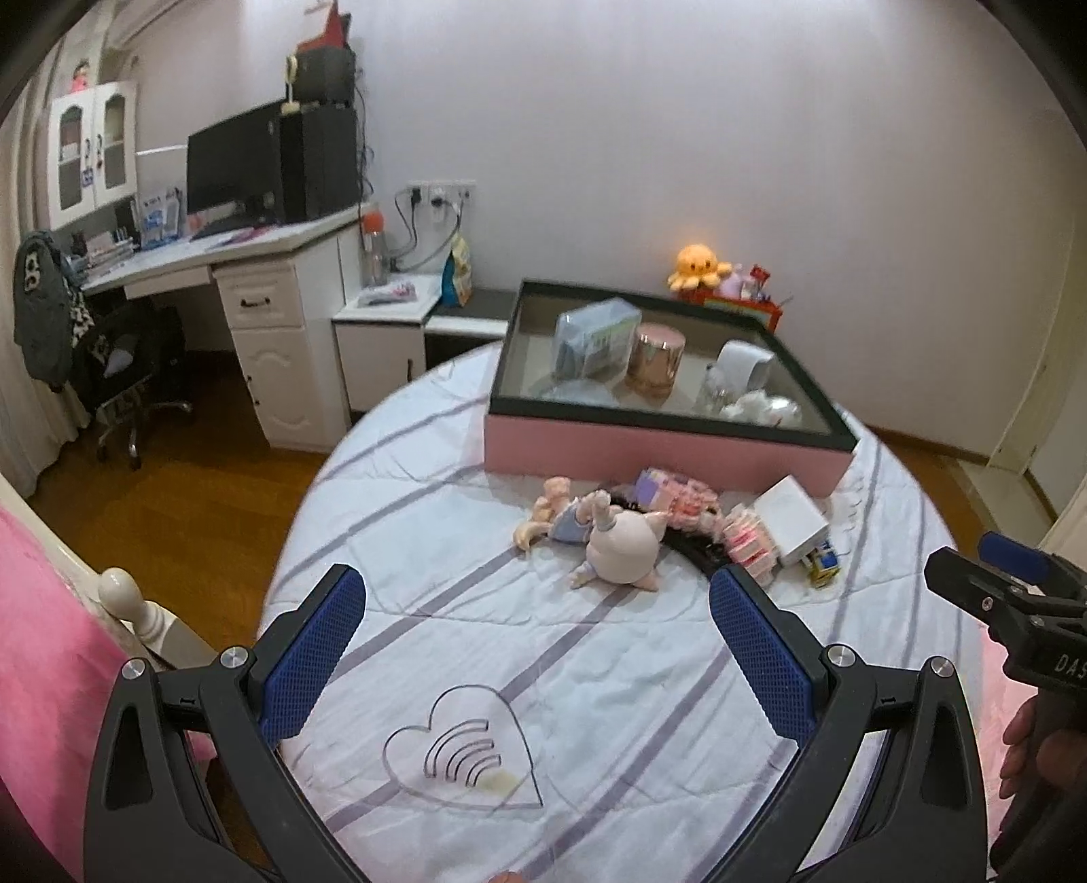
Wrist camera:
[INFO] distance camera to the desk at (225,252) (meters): 0.82
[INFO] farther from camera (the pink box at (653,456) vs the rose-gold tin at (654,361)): rose-gold tin
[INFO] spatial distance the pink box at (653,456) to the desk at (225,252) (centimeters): 120
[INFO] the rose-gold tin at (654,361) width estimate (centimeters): 4
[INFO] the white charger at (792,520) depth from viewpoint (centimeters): 23
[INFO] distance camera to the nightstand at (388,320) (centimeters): 112
